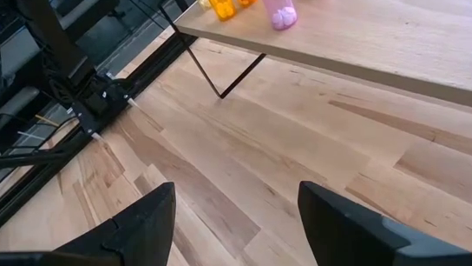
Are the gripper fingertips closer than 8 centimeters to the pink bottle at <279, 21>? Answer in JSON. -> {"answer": false}
